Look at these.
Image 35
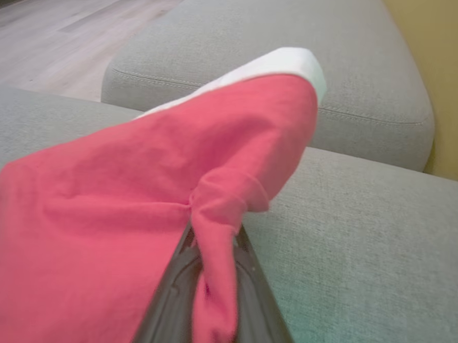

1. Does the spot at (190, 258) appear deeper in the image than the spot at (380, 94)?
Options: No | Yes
No
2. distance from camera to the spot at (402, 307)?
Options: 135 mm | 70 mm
135 mm
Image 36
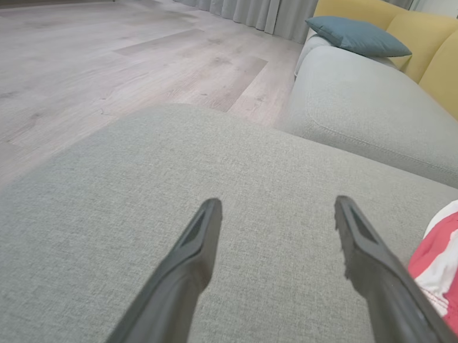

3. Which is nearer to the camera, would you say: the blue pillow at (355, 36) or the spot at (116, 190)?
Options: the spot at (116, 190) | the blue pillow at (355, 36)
the spot at (116, 190)
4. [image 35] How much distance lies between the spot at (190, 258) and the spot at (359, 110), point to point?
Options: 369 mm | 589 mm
369 mm
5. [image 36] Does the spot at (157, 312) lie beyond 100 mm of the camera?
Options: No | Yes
No
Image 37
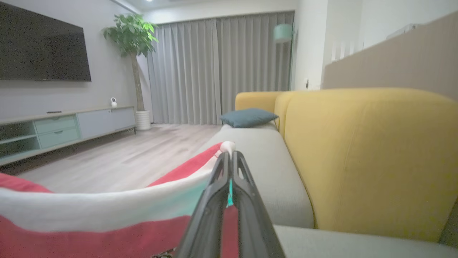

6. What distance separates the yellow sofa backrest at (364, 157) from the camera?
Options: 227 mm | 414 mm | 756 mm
414 mm
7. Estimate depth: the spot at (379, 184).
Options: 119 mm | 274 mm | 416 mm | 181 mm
416 mm
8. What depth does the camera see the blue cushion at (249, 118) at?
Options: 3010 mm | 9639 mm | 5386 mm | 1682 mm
1682 mm
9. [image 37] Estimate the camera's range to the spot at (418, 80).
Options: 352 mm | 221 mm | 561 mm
561 mm
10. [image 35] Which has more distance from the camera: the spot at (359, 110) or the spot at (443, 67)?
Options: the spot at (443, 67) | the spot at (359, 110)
the spot at (443, 67)
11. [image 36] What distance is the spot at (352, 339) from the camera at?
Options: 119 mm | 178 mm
178 mm
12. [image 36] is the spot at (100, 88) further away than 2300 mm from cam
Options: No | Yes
No
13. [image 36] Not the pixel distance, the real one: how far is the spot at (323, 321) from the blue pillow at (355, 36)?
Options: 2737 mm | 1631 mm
1631 mm
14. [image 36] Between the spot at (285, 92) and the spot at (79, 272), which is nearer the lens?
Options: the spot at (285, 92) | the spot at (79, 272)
the spot at (79, 272)
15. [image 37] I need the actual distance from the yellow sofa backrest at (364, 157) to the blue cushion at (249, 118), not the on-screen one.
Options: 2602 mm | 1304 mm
1304 mm
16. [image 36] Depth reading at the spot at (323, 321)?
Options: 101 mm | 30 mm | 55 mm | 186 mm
186 mm
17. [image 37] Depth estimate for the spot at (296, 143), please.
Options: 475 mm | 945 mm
945 mm
